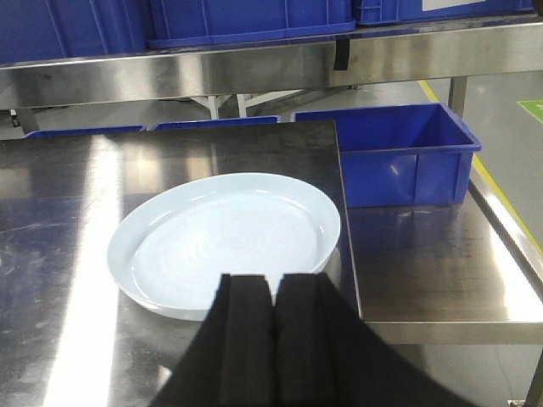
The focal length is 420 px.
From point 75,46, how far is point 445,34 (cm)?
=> Straight line: 51.7cm.
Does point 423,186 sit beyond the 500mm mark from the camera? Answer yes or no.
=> yes
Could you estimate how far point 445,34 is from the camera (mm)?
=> 500mm, roughly.
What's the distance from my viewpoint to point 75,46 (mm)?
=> Around 633mm.
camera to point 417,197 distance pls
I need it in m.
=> 1.089m from the camera.
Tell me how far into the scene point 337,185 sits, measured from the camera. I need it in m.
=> I'd say 0.411m.
